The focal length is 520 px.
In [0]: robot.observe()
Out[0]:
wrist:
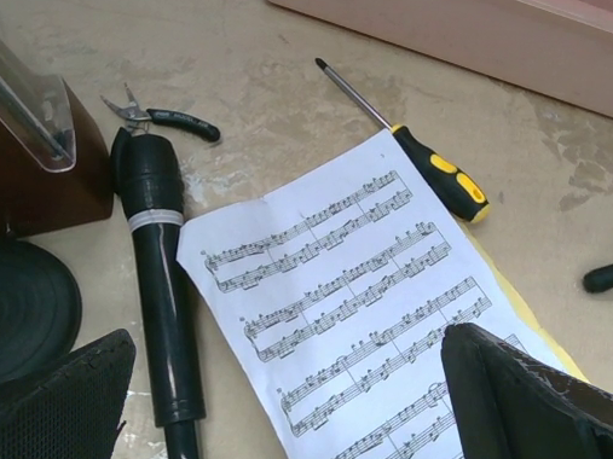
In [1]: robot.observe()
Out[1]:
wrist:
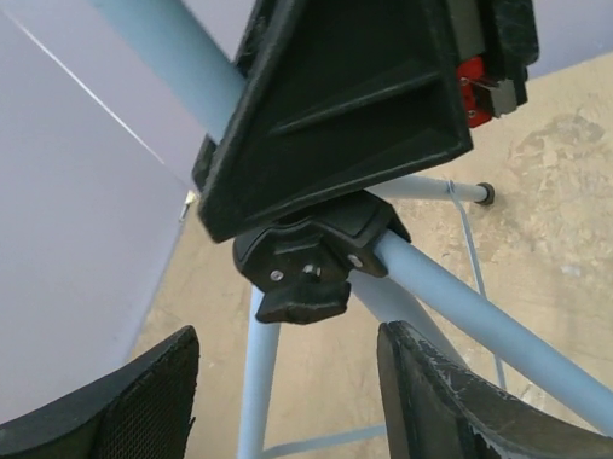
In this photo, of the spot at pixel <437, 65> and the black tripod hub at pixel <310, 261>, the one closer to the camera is the spot at pixel <437, 65>.
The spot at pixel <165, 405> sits 0.112 m from the camera.
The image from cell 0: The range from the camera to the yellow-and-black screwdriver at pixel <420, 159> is 0.413 m.
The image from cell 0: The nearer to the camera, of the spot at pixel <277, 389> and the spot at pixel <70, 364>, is the spot at pixel <70, 364>.
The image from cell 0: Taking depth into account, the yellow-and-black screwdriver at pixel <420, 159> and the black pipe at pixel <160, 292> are 0.222 m apart.
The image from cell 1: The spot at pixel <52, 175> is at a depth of 0.641 m.
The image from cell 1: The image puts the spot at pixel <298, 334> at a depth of 0.497 m.
